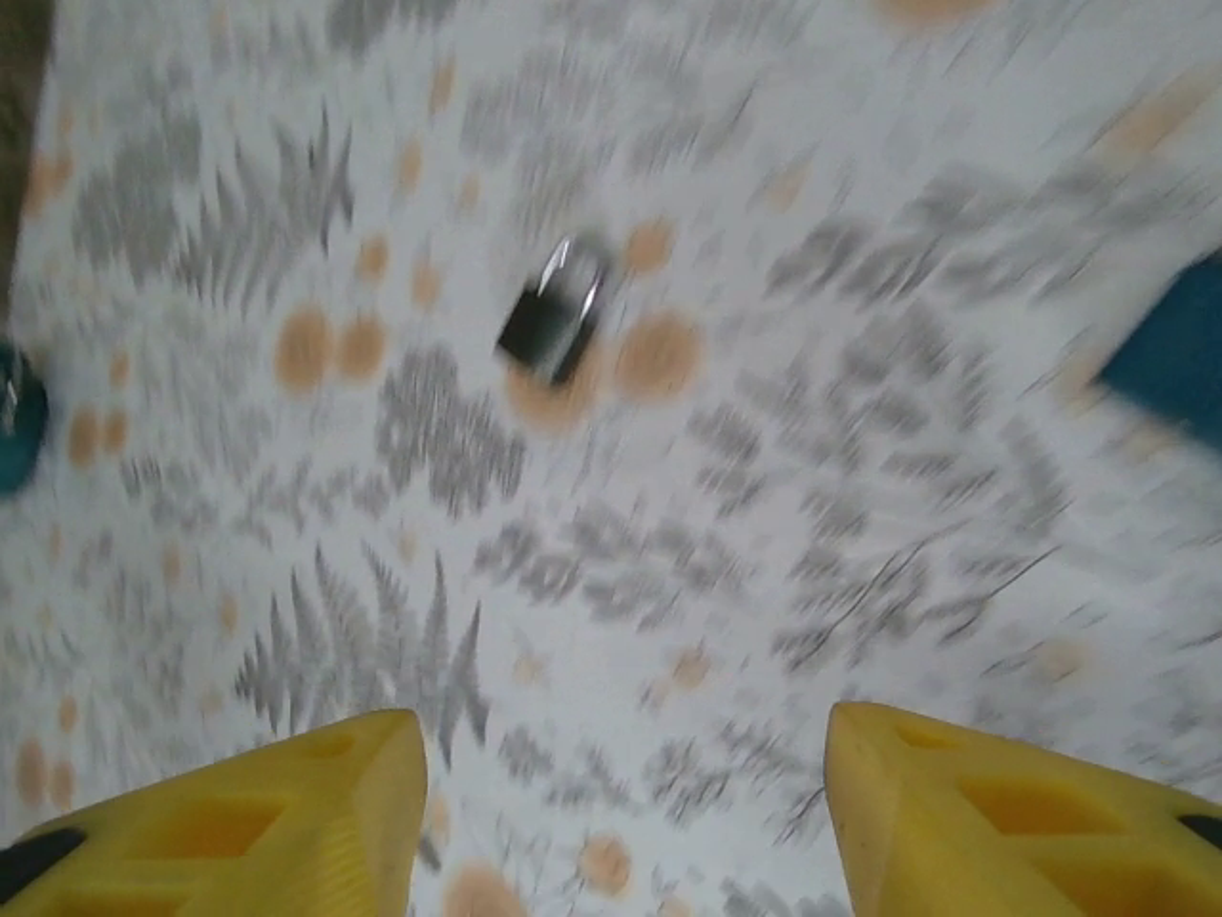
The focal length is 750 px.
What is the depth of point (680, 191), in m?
0.24
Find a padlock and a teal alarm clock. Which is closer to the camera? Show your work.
Padlock: pixel (554, 319), depth ≈ 25.1 cm
Teal alarm clock: pixel (23, 392), depth ≈ 46.3 cm
Depths: 25.1 < 46.3
Closer to the camera: padlock
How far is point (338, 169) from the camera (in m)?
0.34
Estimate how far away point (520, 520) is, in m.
0.27
